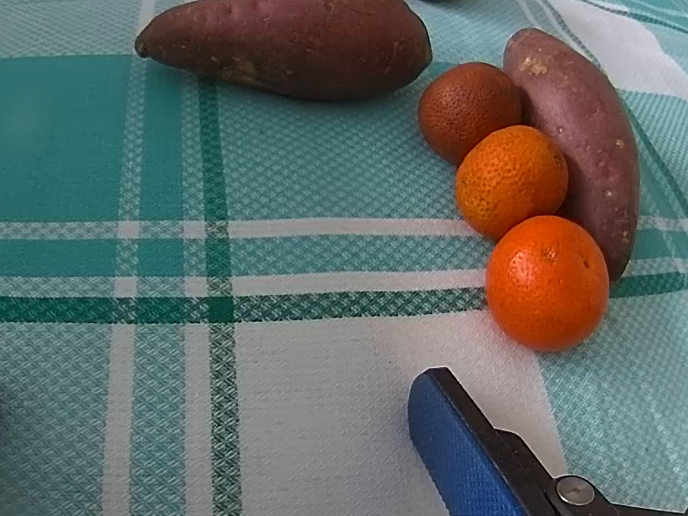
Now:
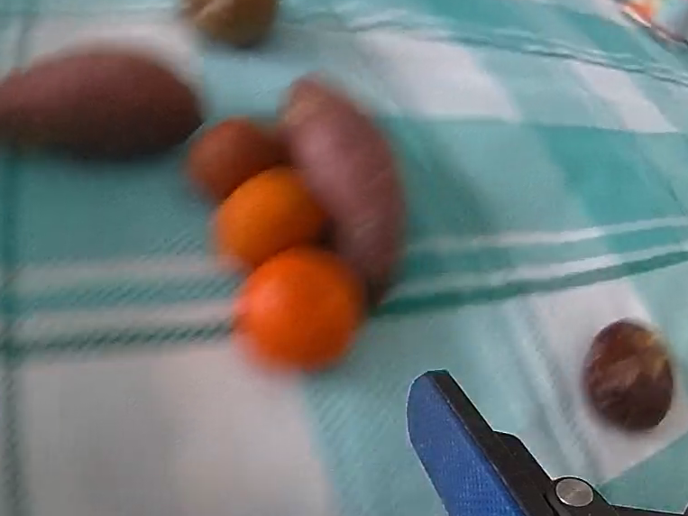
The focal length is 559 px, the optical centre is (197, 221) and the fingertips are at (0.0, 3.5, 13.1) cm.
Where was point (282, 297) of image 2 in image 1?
[540, 265]
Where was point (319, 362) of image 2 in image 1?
[567, 341]
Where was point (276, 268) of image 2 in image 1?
[529, 232]
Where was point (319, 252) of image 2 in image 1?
[565, 218]
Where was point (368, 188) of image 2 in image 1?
[610, 154]
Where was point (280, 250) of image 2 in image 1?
[530, 212]
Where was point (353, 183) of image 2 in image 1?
[596, 146]
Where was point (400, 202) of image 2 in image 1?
[636, 172]
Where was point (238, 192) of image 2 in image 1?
[484, 144]
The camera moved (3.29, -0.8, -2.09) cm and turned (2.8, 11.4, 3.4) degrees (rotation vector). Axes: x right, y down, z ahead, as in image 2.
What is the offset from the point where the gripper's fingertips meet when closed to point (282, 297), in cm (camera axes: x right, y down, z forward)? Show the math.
In image 1: (540, 265)
Lens distortion: too large to triangulate
Depth by eye ~ 13.9 cm
Right of the camera = (x - centre x) * depth / focal length = (282 - 197) * 13.9 / 559 = 2.1 cm
Down from the camera = (y - centre y) * depth / focal length = (297 - 221) * 13.9 / 559 = 1.9 cm
From the fingertips = (right, down, depth) - fingertips = (2.1, 1.9, 13.9) - (0.0, 3.5, 13.1) = (2.1, -1.6, 0.8) cm
Between the fingers? maybe
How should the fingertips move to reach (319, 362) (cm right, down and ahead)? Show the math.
In image 1: (567, 341)
Lens distortion: too large to triangulate
Depth by eye ~ 14.0 cm
Right of the camera ~ 3.2 cm
Down from the camera ~ 3.7 cm
From the fingertips = (right, down, depth) - fingertips = (3.2, 3.7, 14.0) - (0.0, 3.5, 13.1) = (3.2, 0.2, 0.9) cm
Between the fingers? maybe
